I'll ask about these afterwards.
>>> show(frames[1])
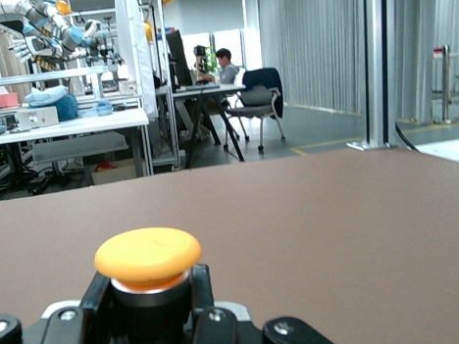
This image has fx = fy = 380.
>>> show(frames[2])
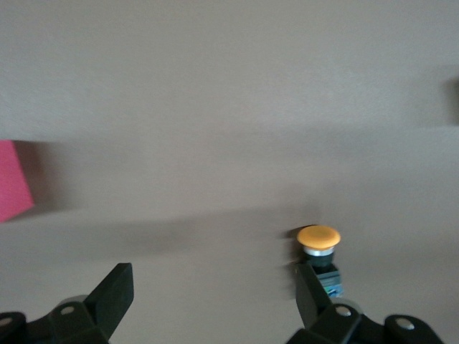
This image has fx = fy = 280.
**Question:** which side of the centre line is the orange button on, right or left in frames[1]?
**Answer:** left

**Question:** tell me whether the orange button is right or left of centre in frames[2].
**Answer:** right

